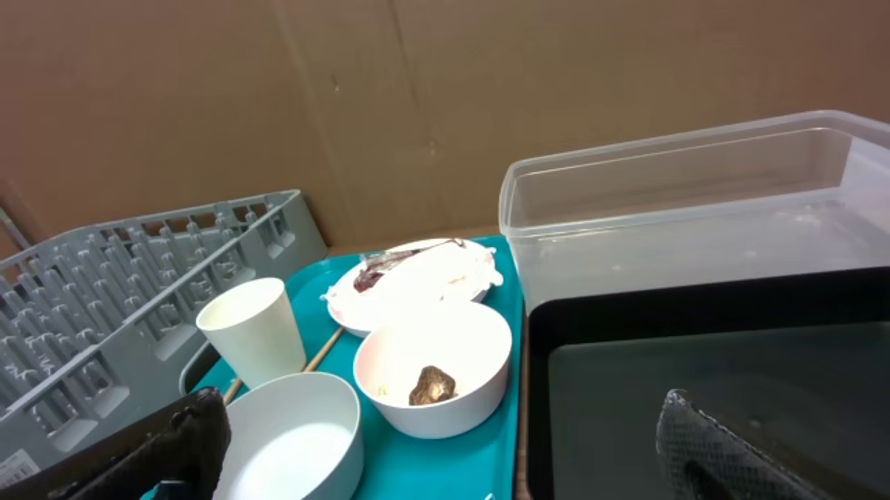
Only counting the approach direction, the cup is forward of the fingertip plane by 23cm.
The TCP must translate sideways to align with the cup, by 16cm left.
